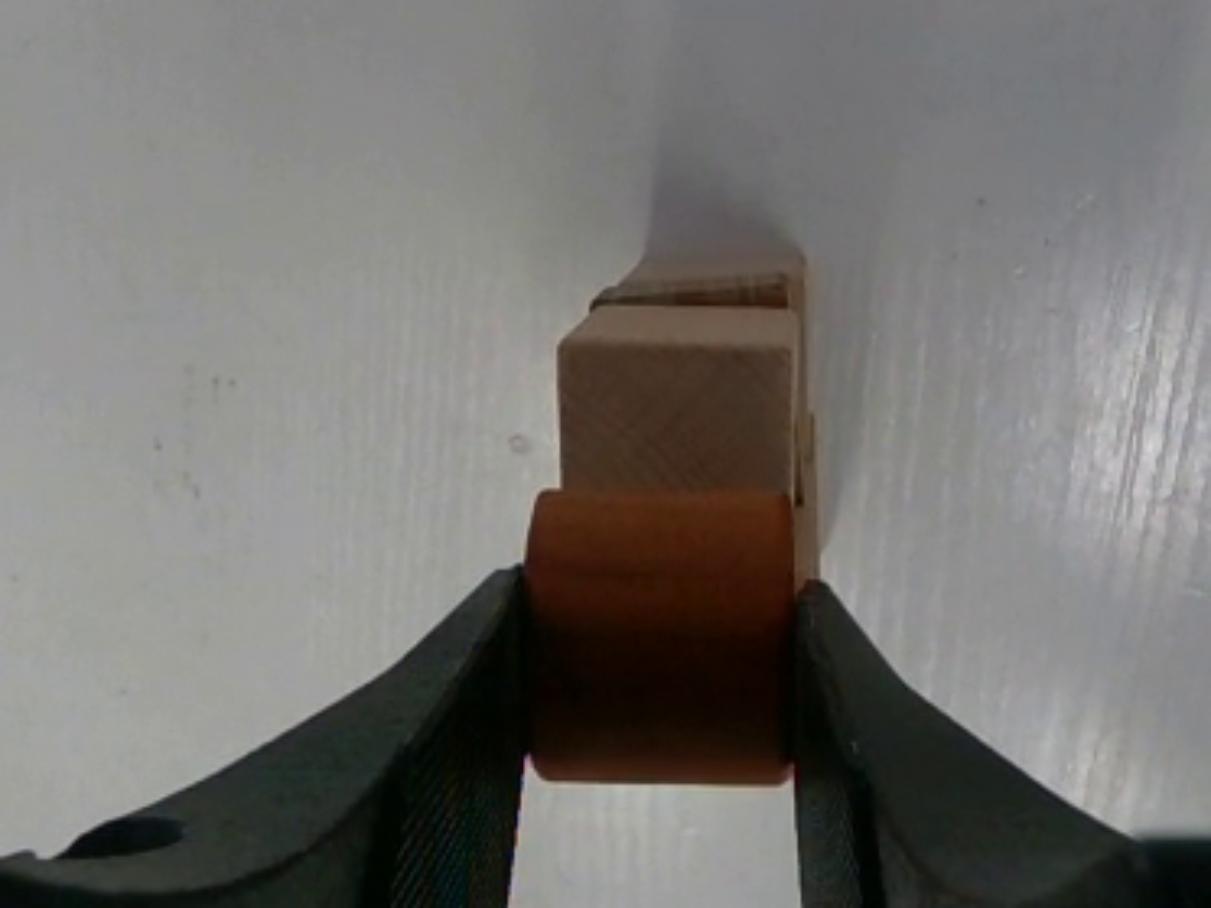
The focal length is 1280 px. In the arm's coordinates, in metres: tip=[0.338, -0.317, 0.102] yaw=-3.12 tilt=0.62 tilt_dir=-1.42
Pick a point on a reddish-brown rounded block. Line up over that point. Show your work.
Reddish-brown rounded block: pixel (662, 636)
Going straight down, the gripper lands at: (661, 601)
Offset right in the image ≈ 0.002 m
Offset up in the image ≈ -0.001 m
Image right, in the arm's axes = (cos(yaw), sin(yaw)) = (cos(-3.12), sin(-3.12)) = (-1.000, -0.022)
Image up, in the arm's axes = (-sin(yaw), cos(yaw)) = (0.022, -1.000)
Move = offset right * image right + offset up * image up = 0.002 * (-1.000, -0.022) + (-0.001) * (0.022, -1.000) = (-0.002, 0.001) m
Target = tip + move = (0.338, -0.317) + (-0.002, 0.001) = (0.336, -0.316) m
Length of the move = sqrt((-0.002)^2 + 0.001^2) = 0.002 m
Already lined up (within 0.02 m)? 0.002 < 0.02, so yes
